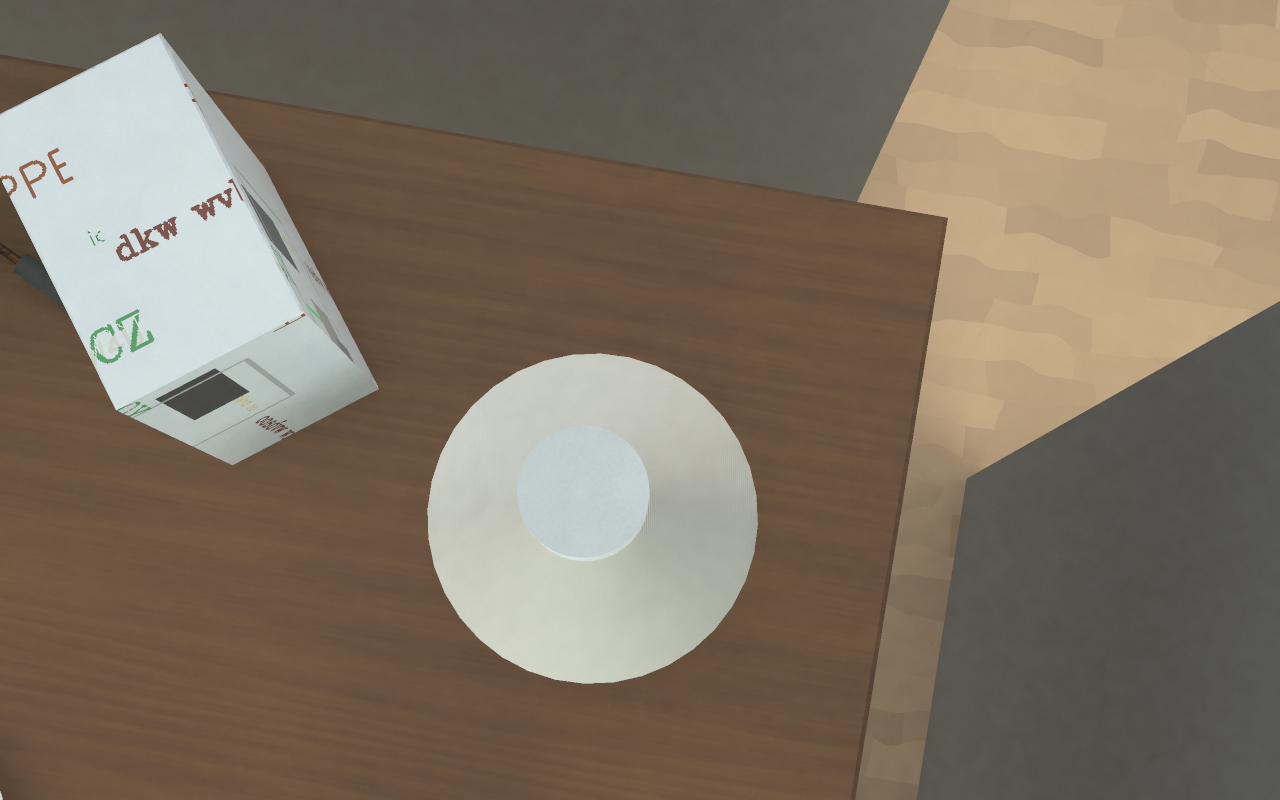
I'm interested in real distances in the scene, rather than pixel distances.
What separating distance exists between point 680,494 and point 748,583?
27.4 centimetres

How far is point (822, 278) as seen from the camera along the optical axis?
76.2 cm

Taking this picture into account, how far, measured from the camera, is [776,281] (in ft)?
2.50

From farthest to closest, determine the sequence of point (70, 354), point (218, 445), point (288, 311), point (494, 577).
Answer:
point (70, 354), point (218, 445), point (288, 311), point (494, 577)

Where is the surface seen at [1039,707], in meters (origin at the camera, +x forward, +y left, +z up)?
(1.204, -0.248, -0.191)

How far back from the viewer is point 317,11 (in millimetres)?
1233

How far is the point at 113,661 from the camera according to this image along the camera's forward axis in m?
0.74

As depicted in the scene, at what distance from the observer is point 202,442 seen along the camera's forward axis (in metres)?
0.69

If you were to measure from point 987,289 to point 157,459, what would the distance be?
3.514 ft

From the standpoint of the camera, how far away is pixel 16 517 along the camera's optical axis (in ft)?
2.46

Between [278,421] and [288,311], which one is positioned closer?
[288,311]

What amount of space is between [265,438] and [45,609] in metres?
0.11

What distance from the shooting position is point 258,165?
73.7cm

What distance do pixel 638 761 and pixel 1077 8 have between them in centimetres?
117.4

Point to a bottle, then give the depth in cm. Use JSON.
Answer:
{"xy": [592, 518], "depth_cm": 43.8}

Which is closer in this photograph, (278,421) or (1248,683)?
(278,421)

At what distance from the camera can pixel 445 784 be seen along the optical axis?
28.98 inches

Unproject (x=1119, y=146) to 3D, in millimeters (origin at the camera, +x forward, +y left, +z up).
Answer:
(1714, -423, 224)
